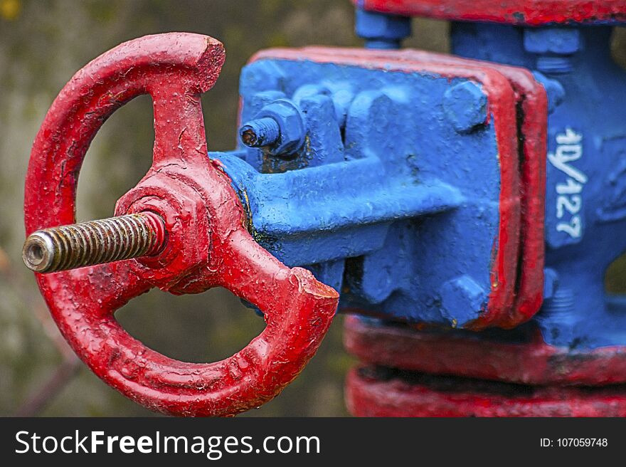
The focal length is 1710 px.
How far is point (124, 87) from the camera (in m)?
0.827
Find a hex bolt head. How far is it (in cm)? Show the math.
Position in the image: (382, 26)
Endpoints: (356, 22), (410, 30)
Size in the image = sqrt((410 - 356)^2 + (30 - 22)^2) = 55 px
Actual size ≈ 3.4 cm
Distance from the camera = focal length * actual size / size in the image = 1710 * 3.4 / 55 = 105.7 cm
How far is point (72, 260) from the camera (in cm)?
77.2
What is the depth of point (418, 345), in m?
1.033
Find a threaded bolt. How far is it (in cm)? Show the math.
Position in the image: (94, 242)
Endpoints: (22, 255), (164, 229)
Size in the image = sqrt((164 - 22)^2 + (255 - 229)^2) = 144 px
Actual size ≈ 6.6 cm
Distance from the camera = focal length * actual size / size in the image = 1710 * 6.6 / 144 = 78.4 cm
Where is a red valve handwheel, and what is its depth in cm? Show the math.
Position in the image: (189, 238)
Endpoints: (101, 55), (232, 414)
Size in the image = sqrt((232 - 101)^2 + (414 - 55)^2) = 382 px
Actual size ≈ 18.2 cm
Distance from the camera = focal length * actual size / size in the image = 1710 * 18.2 / 382 = 81.5 cm
